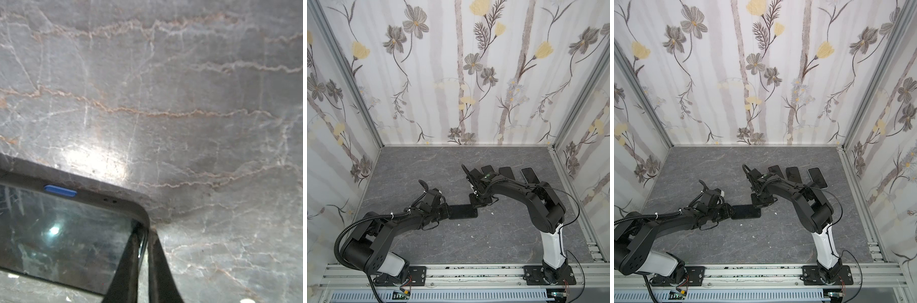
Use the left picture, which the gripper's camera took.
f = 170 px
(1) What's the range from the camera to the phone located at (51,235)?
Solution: The phone located at (51,235) sits about 10.2 cm away.
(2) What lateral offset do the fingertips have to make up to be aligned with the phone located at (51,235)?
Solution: Something like 5.3 cm left.
